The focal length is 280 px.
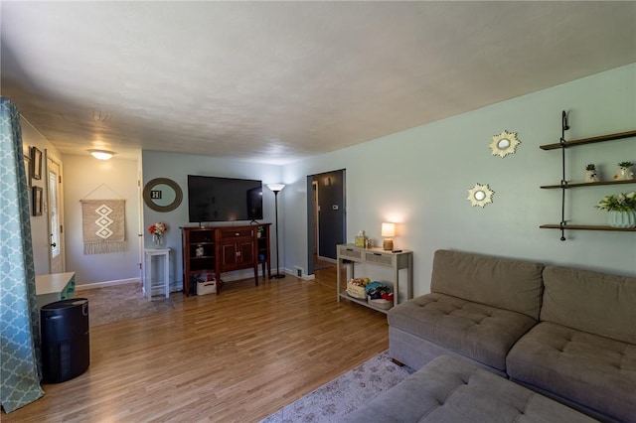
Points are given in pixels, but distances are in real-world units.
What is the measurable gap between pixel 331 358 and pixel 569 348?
1709mm

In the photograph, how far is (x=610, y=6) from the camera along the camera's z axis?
4.42 ft

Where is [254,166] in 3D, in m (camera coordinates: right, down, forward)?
(-1.26, -0.90, 5.50)

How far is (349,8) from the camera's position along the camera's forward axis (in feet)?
4.32

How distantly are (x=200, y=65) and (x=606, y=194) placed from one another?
303cm

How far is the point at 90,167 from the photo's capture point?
188 inches

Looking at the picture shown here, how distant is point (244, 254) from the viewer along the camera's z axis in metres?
4.77

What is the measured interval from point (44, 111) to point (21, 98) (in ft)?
1.10

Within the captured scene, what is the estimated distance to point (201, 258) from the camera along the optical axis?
15.0 ft

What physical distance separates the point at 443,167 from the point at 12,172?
3690 millimetres

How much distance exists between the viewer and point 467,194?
112 inches

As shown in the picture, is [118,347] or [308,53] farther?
[118,347]

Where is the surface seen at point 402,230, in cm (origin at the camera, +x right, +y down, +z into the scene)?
(107, 24, 347)

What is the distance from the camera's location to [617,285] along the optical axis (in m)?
1.86

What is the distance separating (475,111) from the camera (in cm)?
274

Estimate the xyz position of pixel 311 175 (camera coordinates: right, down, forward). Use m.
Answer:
(-0.12, -0.67, 5.08)

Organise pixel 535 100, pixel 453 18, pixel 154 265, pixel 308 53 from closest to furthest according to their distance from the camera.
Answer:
pixel 453 18
pixel 308 53
pixel 535 100
pixel 154 265

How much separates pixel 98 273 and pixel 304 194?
12.8 ft

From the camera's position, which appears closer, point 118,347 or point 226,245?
point 118,347

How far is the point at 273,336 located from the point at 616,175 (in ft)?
10.5

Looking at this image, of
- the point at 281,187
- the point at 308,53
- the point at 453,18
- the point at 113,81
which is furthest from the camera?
the point at 281,187

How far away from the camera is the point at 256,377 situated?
2.24 metres
